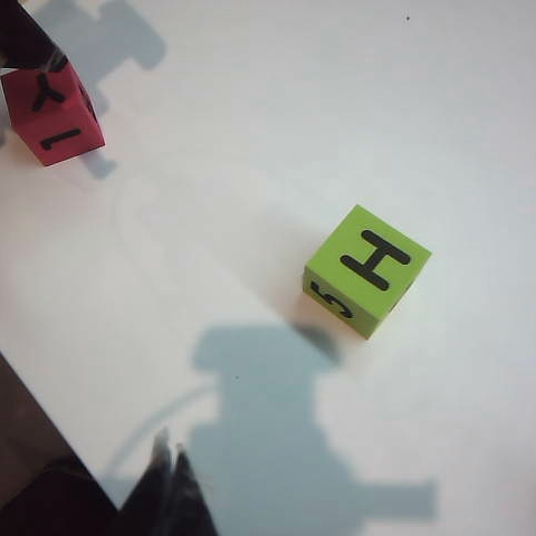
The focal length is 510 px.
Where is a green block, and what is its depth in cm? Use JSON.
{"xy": [365, 265], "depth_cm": 28.9}
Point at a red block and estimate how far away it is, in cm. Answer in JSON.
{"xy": [53, 117], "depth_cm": 35.5}
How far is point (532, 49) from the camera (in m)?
0.39
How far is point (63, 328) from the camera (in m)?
0.35
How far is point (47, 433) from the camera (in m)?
1.07
